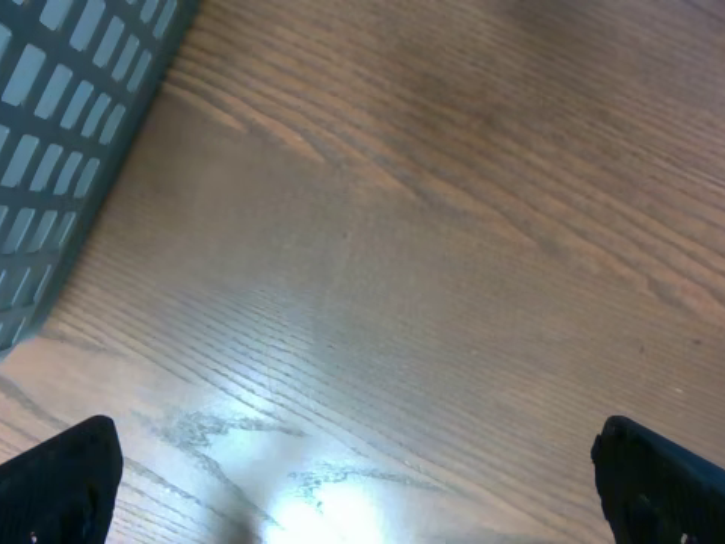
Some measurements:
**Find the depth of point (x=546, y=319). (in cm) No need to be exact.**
Approx. 35 cm

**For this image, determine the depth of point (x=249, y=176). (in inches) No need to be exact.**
Approx. 14 in

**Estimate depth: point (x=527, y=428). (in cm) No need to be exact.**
Approx. 35 cm

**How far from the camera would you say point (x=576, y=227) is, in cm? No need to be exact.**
Approx. 35 cm

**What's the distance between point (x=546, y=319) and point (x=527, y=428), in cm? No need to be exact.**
Approx. 8 cm

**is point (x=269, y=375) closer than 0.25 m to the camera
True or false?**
False

